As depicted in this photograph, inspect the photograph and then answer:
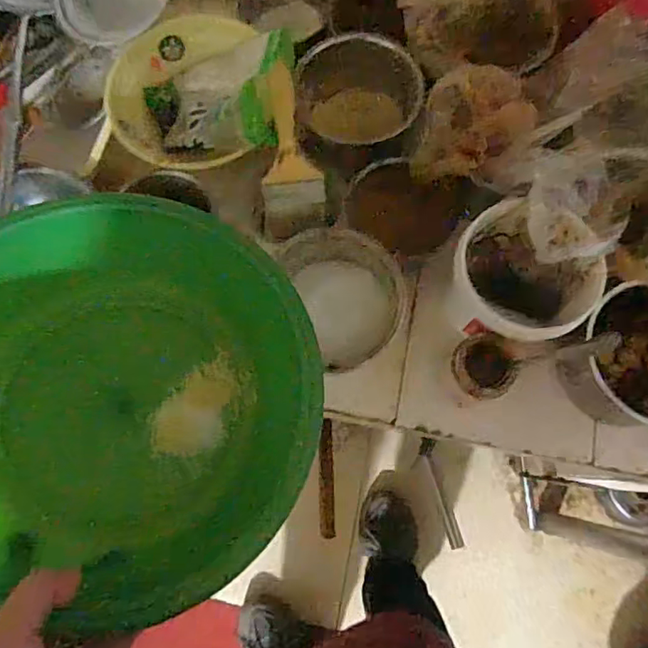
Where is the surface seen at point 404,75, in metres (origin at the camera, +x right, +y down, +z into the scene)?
(0.084, -0.262, 0.571)

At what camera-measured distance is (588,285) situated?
506 mm

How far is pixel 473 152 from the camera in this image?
0.558m

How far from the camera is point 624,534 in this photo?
113.3 cm

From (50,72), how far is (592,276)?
2.124ft

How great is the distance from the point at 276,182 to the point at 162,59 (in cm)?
21.2

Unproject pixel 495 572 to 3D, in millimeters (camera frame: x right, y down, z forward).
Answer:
(347, 499, 1161)

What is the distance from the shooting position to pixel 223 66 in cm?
64.5

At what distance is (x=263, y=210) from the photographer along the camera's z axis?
0.585 meters

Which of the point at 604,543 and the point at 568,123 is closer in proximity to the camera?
the point at 568,123

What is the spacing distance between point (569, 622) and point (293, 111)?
1.104m

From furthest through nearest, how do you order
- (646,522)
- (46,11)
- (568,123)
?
(646,522) → (46,11) → (568,123)

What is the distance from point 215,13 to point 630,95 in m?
0.459

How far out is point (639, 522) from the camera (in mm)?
1125

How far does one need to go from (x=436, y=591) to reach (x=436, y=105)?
0.954m

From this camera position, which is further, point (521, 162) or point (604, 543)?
point (604, 543)

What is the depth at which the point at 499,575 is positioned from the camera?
1159 millimetres

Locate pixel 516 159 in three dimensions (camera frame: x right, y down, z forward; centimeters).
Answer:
(19.0, -16.4, 54.3)

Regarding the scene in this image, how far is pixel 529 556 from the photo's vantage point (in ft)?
3.824

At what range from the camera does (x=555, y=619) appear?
3.722 feet

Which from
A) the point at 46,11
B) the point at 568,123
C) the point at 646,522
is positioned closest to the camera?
the point at 568,123

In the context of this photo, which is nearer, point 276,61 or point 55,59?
point 276,61

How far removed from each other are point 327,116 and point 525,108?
19.9cm
